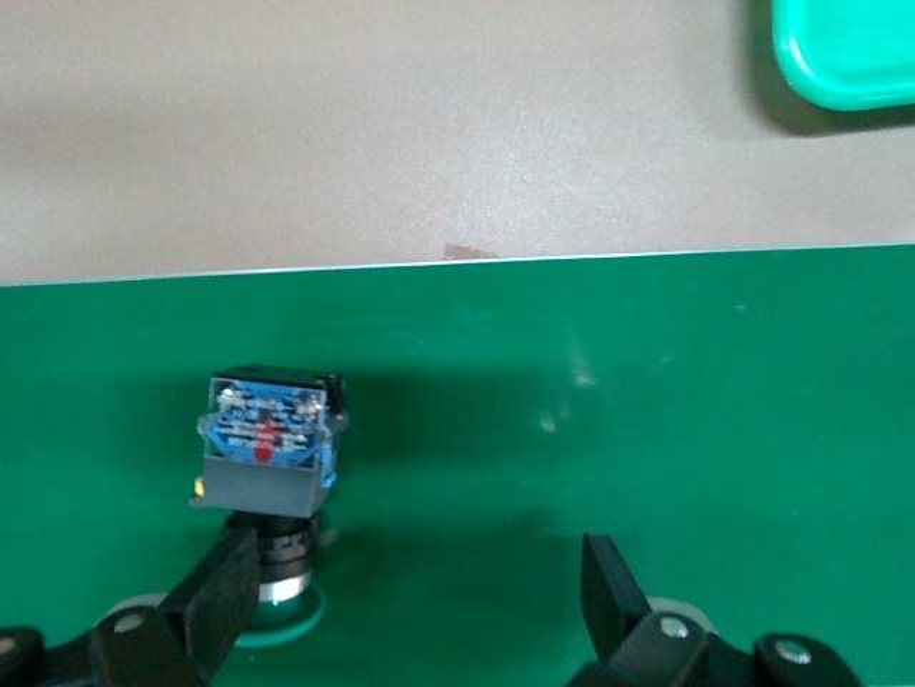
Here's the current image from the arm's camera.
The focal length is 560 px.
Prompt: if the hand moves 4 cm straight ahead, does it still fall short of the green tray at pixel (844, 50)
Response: yes

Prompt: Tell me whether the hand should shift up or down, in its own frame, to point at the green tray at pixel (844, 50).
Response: up

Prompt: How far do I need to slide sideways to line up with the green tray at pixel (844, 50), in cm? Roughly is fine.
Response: 17 cm right

